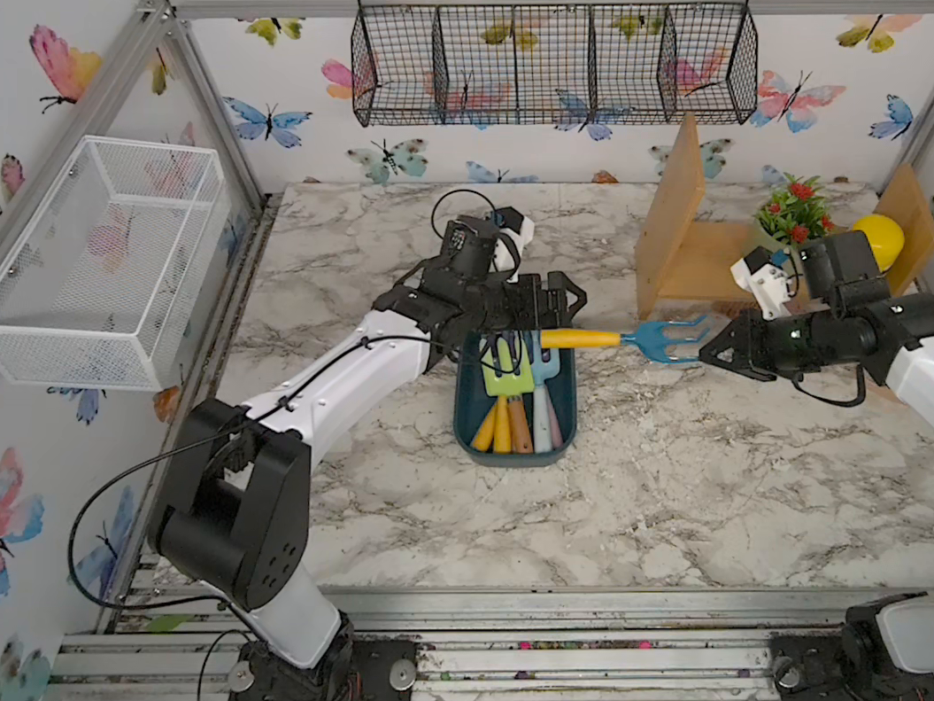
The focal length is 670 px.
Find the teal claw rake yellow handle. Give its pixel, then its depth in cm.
(502, 411), 91.9 cm
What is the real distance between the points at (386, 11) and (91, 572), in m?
0.824
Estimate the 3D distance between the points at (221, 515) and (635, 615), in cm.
54.9
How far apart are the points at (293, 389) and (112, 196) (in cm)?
48.1
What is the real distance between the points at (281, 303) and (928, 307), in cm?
91.2
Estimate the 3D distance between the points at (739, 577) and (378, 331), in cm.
56.0
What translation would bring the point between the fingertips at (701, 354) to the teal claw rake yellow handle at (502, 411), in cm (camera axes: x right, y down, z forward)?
-24.6, 9.5, 11.9
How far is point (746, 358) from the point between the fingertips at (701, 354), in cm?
11.1
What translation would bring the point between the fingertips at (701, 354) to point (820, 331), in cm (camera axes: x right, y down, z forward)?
8.5, -4.2, -13.7
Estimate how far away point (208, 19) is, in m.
0.993
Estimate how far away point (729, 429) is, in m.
0.943
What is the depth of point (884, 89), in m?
1.097
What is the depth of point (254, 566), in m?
0.445
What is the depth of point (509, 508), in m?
0.878
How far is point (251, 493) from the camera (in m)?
0.449
